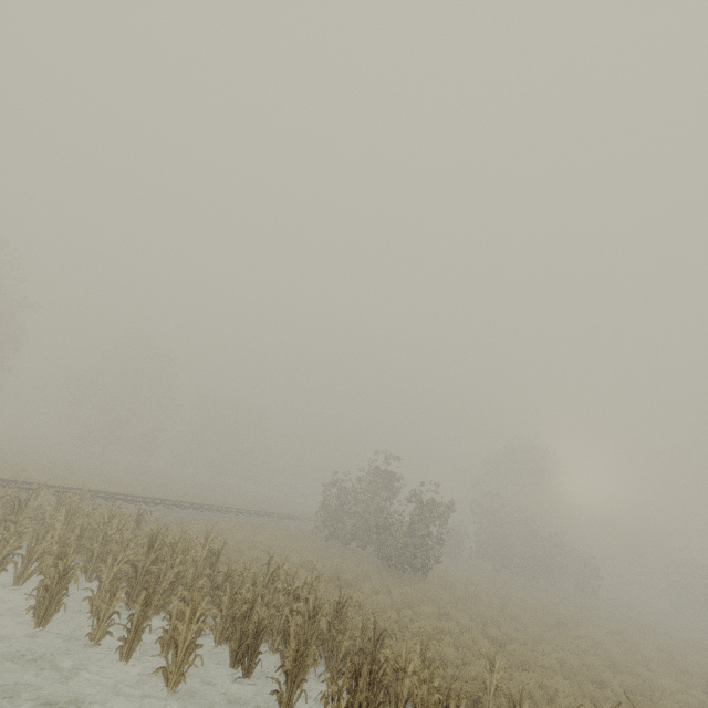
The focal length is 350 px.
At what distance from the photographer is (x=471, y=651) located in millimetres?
11141

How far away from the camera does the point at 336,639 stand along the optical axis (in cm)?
789

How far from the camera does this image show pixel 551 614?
62.5ft

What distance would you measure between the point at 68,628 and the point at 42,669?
1531 millimetres

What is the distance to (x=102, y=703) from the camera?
235 inches

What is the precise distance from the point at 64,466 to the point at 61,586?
28.8 meters

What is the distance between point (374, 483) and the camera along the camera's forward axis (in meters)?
26.8

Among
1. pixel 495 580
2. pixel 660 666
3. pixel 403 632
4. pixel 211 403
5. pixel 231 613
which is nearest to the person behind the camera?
pixel 231 613

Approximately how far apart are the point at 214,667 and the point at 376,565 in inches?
621

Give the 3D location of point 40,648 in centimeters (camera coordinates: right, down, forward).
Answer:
(-610, 574, 689)

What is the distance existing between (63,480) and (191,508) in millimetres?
7697

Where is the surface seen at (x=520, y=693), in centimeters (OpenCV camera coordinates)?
(314, 640, 668)

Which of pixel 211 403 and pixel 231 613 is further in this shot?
pixel 211 403

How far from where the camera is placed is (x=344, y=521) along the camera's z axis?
26719mm

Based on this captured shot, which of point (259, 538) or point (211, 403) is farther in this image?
point (211, 403)

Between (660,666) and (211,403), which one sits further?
(211,403)

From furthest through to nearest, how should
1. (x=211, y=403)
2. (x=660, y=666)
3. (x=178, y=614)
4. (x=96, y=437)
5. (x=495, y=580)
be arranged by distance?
(x=211, y=403), (x=96, y=437), (x=495, y=580), (x=660, y=666), (x=178, y=614)

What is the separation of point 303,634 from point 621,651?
59.5 feet

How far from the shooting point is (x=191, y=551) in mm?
9680

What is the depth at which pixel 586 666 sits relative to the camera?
13.0 metres
